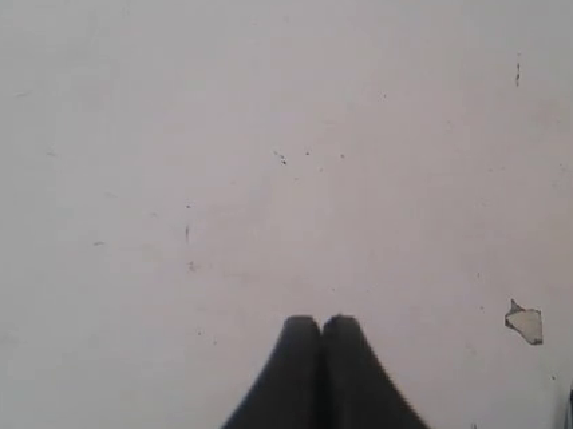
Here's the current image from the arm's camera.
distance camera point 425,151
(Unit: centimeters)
Point 425,151 sits about 37 centimeters away.

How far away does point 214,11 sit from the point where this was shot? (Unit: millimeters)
I'd say 365 millimeters.

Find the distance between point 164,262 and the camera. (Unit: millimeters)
I'd say 258 millimeters.

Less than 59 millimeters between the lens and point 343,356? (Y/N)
N.

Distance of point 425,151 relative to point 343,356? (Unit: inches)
Best guess: 11 inches.

